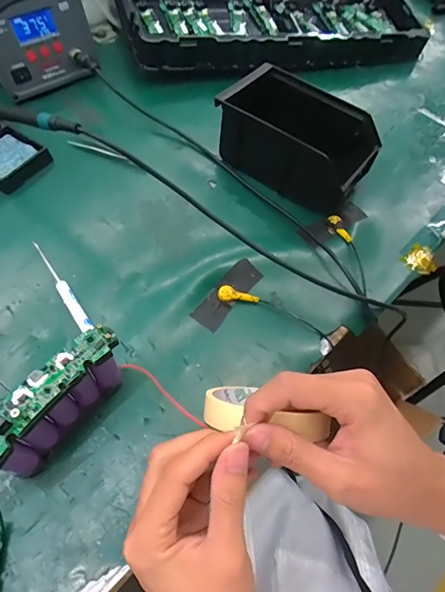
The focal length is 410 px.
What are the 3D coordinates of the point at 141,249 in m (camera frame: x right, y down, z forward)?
(-0.085, -0.049, 0.426)

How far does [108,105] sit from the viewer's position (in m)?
0.544

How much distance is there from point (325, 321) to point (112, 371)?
208 millimetres

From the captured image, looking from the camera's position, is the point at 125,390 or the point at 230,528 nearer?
the point at 230,528

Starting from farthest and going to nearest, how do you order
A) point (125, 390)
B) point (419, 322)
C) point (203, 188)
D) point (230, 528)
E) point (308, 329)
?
point (419, 322)
point (203, 188)
point (308, 329)
point (125, 390)
point (230, 528)

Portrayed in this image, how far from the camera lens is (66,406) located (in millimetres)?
324

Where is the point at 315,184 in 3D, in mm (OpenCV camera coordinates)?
(100, -121, 437)

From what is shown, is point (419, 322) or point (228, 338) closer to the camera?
point (228, 338)

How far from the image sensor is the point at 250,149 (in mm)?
464

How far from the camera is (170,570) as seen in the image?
8.37 inches

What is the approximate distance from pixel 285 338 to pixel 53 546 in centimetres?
24.9

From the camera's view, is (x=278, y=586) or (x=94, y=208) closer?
(x=278, y=586)

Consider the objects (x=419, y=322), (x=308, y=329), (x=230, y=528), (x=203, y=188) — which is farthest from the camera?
(x=419, y=322)

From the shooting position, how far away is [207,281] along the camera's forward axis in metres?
0.410

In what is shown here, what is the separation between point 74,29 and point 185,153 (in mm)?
219

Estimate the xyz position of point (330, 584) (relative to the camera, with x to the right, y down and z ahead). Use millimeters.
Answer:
(111, 299, 419)

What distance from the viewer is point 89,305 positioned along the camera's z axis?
1.276 feet

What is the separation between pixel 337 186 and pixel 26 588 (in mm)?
427

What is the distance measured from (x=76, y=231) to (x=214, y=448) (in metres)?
0.301

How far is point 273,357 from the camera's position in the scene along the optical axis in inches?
14.83

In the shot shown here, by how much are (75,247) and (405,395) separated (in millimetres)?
799

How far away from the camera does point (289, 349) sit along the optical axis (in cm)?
37.9

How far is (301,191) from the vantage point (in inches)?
18.05
